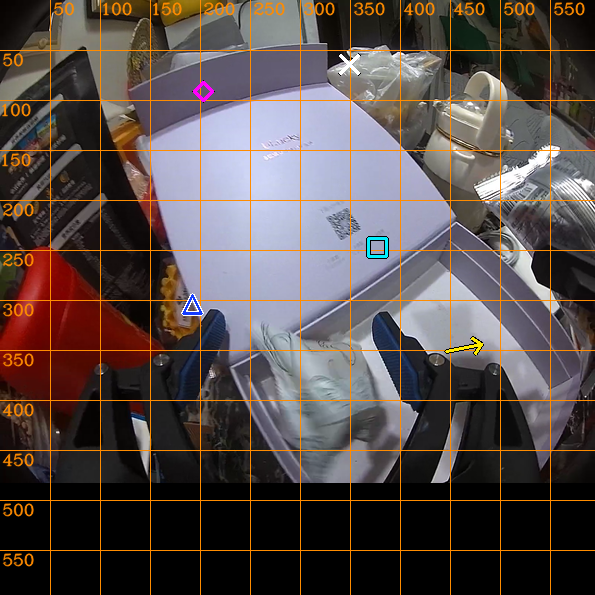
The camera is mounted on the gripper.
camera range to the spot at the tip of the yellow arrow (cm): 14.4
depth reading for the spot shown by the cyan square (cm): 15.2
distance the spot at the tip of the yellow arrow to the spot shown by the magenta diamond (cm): 35.9
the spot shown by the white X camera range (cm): 21.2
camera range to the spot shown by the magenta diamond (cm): 17.2
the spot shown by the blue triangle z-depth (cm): 12.7
